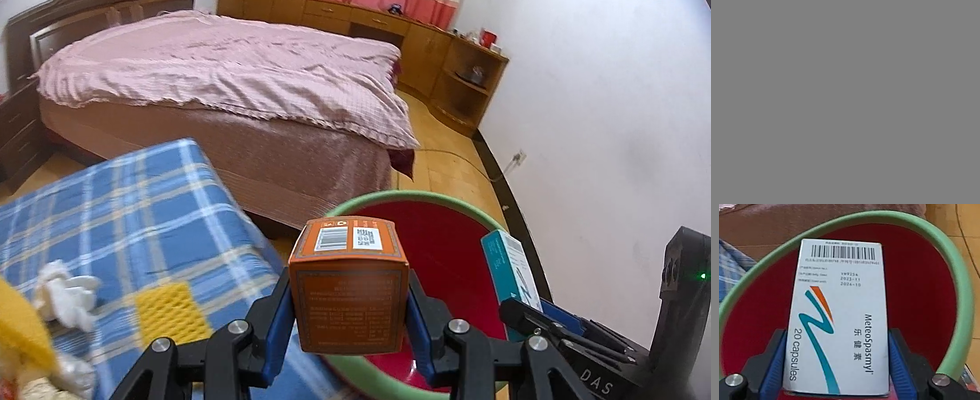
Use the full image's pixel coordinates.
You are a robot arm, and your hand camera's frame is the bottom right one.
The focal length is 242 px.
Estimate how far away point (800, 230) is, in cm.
78.1
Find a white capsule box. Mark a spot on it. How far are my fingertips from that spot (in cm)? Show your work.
Where the fingertips would meet: at (838, 340), depth ≈ 12.9 cm
White capsule box: at (839, 319), depth ≈ 11.6 cm
Ahead = object depth − fingertip depth = 11.6 − 12.9 = -1.3 cm
Right of the fingertips ≈ 0.1 cm
Down from the fingertips ≈ -1.4 cm
Straight-line distance = √(ahead² + right² + down²) = √((-1.3)² + 0.1² + (-1.4)²) = 1.9 cm
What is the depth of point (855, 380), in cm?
10.1
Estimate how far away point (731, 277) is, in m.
0.36
